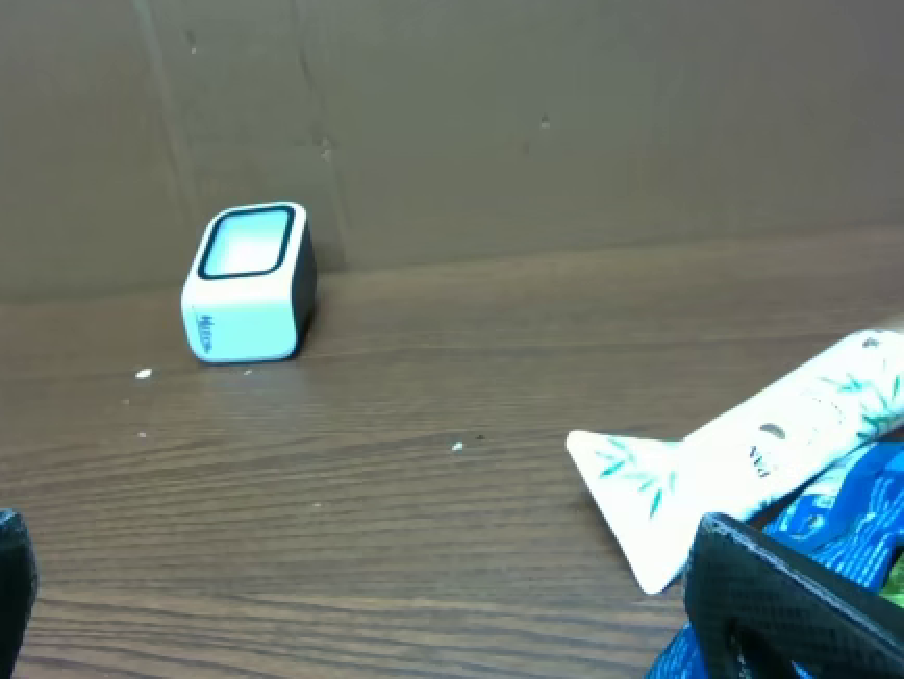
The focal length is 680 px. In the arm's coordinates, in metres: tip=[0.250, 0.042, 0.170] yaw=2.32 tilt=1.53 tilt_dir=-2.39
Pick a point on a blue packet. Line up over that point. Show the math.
Blue packet: pixel (877, 500)
Where the gripper would land: below the image
Gap right in the image ≈ 0.179 m
Gap up in the image ≈ 0.129 m
Image right, in the arm's axes = (cos(yaw), sin(yaw)) = (cos(2.32), sin(2.32)) = (-0.681, 0.732)
Image up, in the arm's axes = (-sin(yaw), cos(yaw)) = (-0.732, -0.681)
Move = gap right × image right + gap up × image up = 0.179 × (-0.681, 0.732) + 0.129 × (-0.732, -0.681) = (-0.216, 0.043) m
New position = tip + move = (0.250, 0.042) + (-0.216, 0.043) = (0.034, 0.085) m
Distance to move = √((-0.216)² + 0.043²) = 0.220 m
Lined up before the move (within 0.02 m)? 0.220 ≥ 0.02, so no
